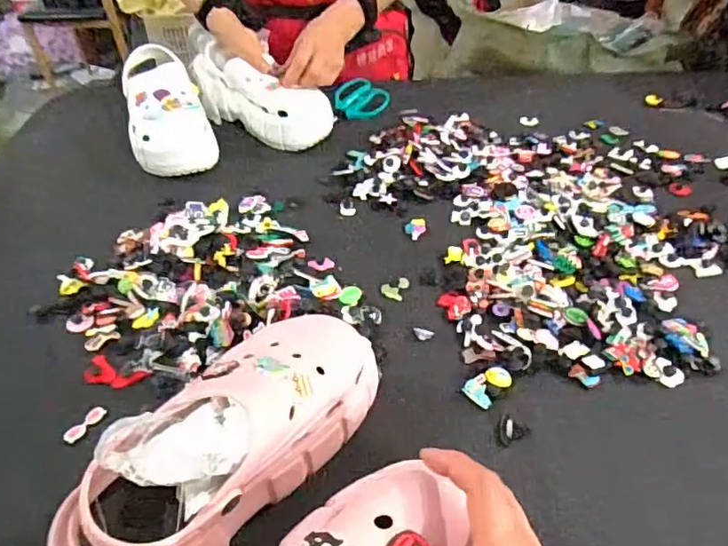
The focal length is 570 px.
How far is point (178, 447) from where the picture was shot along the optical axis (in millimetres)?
373

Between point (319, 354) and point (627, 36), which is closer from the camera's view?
point (319, 354)

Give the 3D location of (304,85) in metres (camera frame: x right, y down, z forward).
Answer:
(-0.082, -0.262, 0.821)

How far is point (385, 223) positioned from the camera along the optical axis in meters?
0.707

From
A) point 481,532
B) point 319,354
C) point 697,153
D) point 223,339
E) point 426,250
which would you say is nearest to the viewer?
point 481,532

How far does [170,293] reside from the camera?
0.617 metres

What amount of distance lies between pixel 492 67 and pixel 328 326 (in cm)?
91.3

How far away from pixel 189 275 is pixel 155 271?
0.130 feet

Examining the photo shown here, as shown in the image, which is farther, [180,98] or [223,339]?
[180,98]

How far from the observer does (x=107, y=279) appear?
63.0 centimetres

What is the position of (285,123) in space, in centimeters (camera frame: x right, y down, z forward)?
(-11.0, -20.9, 82.1)

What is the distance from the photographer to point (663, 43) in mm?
1081

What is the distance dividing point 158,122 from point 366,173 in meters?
0.283

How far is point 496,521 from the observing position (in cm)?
28.6

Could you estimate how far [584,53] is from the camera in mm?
1045

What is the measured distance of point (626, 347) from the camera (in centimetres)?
52.3

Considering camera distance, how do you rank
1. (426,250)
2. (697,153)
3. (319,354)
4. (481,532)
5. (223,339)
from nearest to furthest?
(481,532)
(319,354)
(223,339)
(426,250)
(697,153)

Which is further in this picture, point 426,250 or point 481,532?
point 426,250

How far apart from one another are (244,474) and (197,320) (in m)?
0.237

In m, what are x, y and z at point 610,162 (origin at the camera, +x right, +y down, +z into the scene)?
(0.339, -0.151, 0.782)

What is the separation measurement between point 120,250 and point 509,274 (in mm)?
440

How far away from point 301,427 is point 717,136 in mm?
771

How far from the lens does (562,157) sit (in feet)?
2.608
